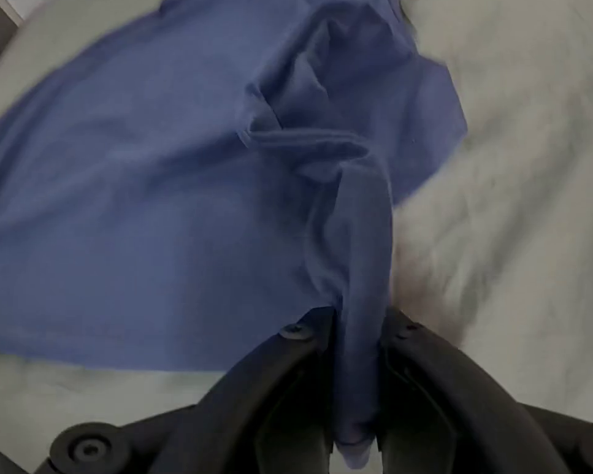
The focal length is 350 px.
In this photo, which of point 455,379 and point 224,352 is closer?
point 455,379

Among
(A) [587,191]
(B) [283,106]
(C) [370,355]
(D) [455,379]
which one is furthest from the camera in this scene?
(B) [283,106]

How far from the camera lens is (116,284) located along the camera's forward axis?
0.196 m

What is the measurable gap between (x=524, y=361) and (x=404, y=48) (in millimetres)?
171

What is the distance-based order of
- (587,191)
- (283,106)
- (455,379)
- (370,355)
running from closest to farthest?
1. (455,379)
2. (370,355)
3. (587,191)
4. (283,106)

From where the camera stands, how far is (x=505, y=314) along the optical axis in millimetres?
121

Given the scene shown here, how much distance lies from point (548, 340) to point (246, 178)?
0.158m

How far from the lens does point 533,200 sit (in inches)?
5.05

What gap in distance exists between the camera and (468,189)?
142 millimetres

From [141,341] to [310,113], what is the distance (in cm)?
15.2

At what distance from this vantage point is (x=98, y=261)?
0.206m

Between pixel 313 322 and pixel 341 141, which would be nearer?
pixel 313 322

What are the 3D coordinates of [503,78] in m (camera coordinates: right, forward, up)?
(0.111, 0.151, 0.083)

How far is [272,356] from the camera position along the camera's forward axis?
0.281ft

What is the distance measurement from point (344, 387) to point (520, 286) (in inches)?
3.27

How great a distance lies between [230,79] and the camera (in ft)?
0.678

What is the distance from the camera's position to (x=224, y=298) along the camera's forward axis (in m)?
0.167

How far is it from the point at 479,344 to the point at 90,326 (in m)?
0.209

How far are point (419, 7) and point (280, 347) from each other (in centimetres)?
22.6

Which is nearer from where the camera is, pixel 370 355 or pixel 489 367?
pixel 370 355

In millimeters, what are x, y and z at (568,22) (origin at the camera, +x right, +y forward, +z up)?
(170, 142, 129)

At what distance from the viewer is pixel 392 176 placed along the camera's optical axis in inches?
5.89

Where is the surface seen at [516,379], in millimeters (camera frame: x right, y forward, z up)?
(81, 112, -61)
